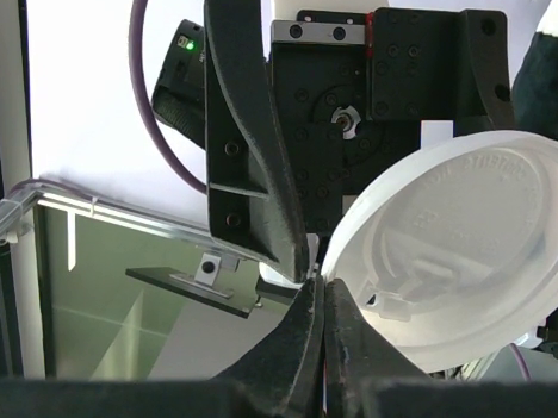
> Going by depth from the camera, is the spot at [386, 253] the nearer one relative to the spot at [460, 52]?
yes
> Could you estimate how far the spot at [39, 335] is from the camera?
about 3232 millimetres
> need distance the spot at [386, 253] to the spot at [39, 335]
about 3479 millimetres
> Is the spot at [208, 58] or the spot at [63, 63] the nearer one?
the spot at [208, 58]
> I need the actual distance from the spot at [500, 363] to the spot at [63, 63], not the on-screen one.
about 815 millimetres
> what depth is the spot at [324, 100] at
about 237 millimetres
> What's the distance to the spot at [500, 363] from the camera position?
about 765 millimetres
